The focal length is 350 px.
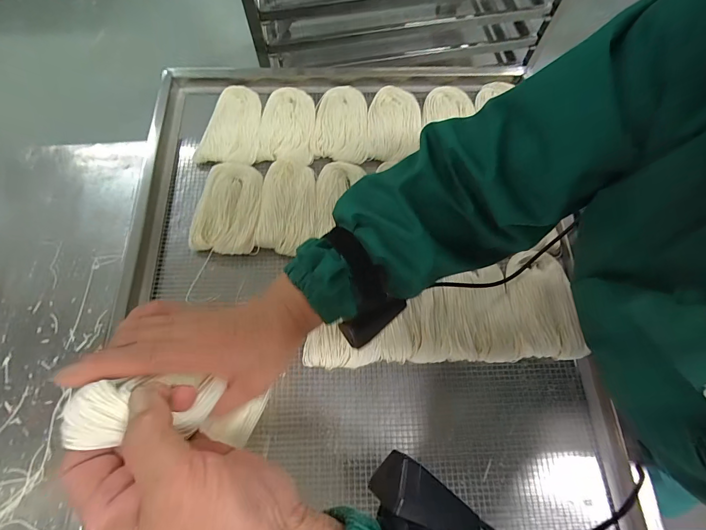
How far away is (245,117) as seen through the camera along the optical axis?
537 millimetres

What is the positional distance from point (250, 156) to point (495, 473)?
0.515m

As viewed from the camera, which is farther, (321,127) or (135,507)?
(321,127)

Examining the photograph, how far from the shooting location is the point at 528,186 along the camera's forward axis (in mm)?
270

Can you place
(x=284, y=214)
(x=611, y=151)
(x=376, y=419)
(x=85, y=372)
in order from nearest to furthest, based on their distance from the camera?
(x=85, y=372)
(x=611, y=151)
(x=376, y=419)
(x=284, y=214)

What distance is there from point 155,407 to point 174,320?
101 millimetres

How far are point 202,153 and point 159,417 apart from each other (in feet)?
1.420

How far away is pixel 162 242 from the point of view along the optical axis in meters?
0.490

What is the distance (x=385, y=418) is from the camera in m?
0.411

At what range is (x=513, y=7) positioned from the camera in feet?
3.359

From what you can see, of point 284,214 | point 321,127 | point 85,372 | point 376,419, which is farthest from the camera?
point 321,127

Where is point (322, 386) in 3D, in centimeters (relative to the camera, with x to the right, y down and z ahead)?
(-3.7, 14.6, 41.8)

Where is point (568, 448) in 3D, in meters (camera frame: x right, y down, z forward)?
(0.245, 0.208, 0.396)

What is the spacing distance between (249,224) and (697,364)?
44.6 cm

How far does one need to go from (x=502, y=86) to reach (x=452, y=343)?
0.441m

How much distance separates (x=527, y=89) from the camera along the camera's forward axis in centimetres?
25.2

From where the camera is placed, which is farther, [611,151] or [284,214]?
[284,214]

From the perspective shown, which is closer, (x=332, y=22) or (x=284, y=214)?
(x=284, y=214)

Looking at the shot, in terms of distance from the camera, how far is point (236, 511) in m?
0.156

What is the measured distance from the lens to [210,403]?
237 mm

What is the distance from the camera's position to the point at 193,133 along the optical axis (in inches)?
24.30

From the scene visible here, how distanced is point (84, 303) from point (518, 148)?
0.530 m

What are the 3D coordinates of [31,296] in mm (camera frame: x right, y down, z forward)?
(-419, 41, 455)
